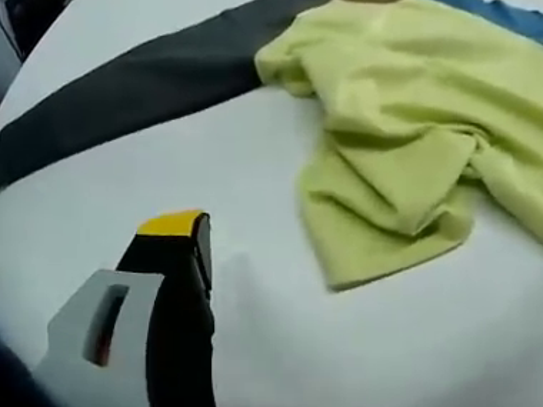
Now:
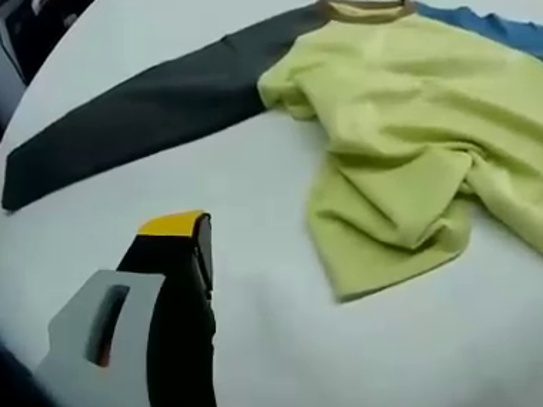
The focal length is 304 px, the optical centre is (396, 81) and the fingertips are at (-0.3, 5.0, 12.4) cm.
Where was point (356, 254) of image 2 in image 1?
[352, 240]
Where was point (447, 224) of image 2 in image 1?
[449, 211]
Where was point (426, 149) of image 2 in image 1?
[429, 130]
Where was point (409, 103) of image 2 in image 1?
[412, 82]
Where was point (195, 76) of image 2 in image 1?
[192, 49]
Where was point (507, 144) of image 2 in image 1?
[513, 130]
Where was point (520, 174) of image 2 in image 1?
[526, 161]
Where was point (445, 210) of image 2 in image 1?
[447, 195]
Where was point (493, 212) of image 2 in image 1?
[498, 199]
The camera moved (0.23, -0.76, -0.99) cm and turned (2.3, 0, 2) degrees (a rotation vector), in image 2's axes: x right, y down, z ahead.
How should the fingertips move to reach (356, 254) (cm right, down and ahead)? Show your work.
In image 1: (352, 240)
Lens distortion: too large to triangulate
Depth by eye ≈ 14.8 cm
Right of the camera ≈ -2.2 cm
Down from the camera ≈ 9.6 cm
Offset = (right, down, depth) - fingertips = (-2.2, 9.6, 14.8) - (-0.3, 5.0, 12.4) = (-1.9, 4.6, 2.4) cm
Is that point where the fingertips would close? no
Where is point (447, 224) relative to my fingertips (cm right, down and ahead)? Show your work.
In image 1: (449, 211)
Lens distortion: too large to triangulate
Depth by eye ≈ 15.9 cm
Right of the camera ≈ 3.0 cm
Down from the camera ≈ 8.2 cm
Offset = (right, down, depth) - fingertips = (3.0, 8.2, 15.9) - (-0.3, 5.0, 12.4) = (3.3, 3.2, 3.5) cm
Is that point where the fingertips would close? no
